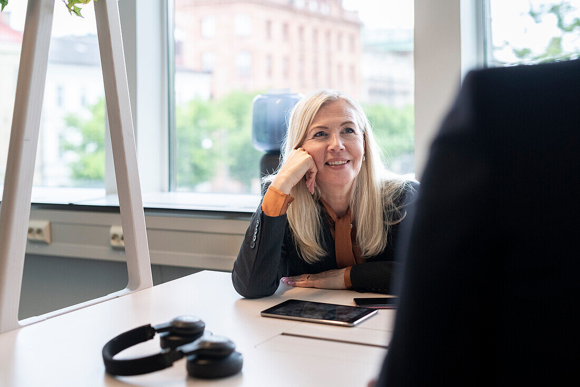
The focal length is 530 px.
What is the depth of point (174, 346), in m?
0.831
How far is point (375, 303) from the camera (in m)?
1.293
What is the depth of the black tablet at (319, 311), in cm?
118.8
